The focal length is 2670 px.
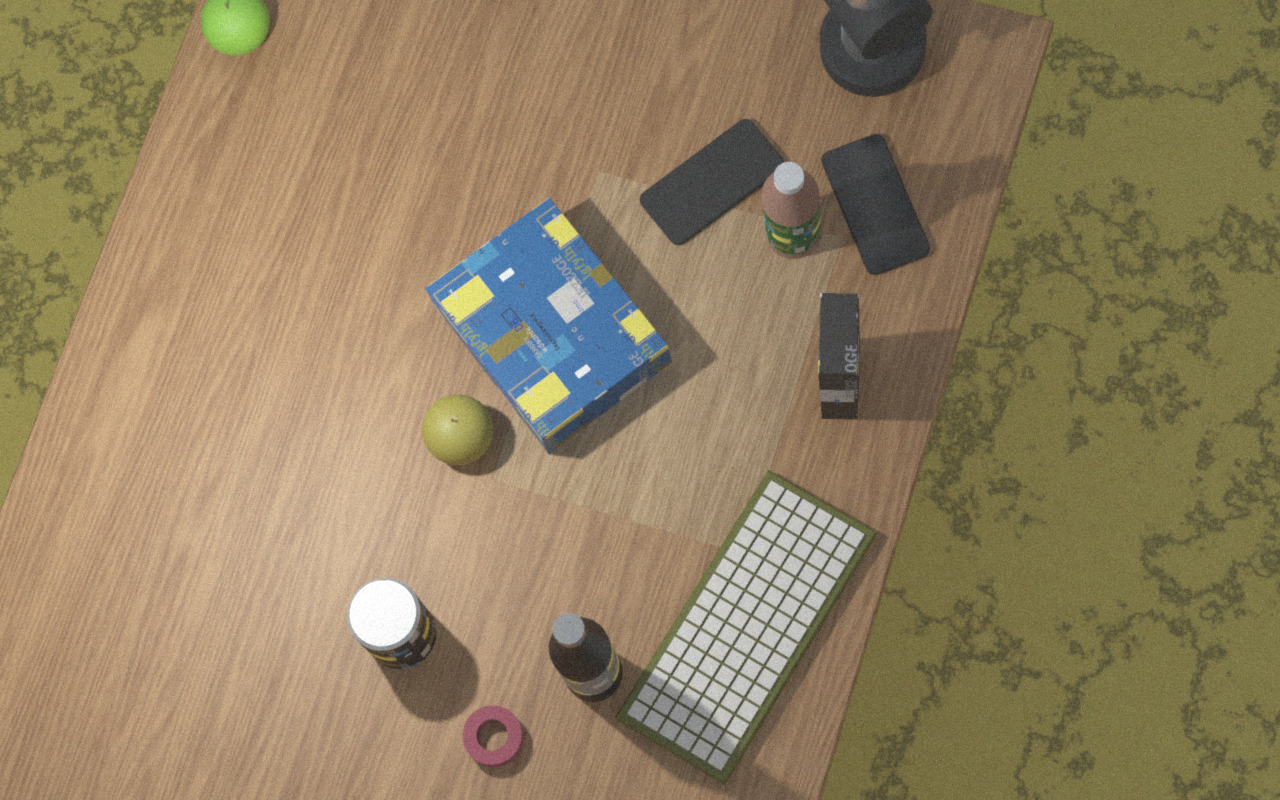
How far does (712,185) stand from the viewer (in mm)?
2854

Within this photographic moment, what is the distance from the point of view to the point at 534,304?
2777 mm

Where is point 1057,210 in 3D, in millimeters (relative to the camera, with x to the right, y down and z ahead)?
(564, -256, 3604)

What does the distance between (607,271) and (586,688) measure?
0.442 metres

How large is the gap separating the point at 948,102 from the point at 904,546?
80.9cm

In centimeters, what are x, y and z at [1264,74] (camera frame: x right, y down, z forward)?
(85.0, -44.3, 363.2)

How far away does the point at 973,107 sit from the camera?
2.863 meters

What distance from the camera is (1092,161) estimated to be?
361.9cm

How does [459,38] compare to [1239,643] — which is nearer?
[459,38]

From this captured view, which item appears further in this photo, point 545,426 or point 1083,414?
point 1083,414

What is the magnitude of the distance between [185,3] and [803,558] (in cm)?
153.5

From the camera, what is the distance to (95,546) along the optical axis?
110.67 inches

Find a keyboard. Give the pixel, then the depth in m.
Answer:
[746, 627], 2.709 m

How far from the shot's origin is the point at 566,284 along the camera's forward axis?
9.122 ft

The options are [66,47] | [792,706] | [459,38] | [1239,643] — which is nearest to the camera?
[792,706]

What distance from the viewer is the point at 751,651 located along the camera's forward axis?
2705mm

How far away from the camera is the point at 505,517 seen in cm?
278.1

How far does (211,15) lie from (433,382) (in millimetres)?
475
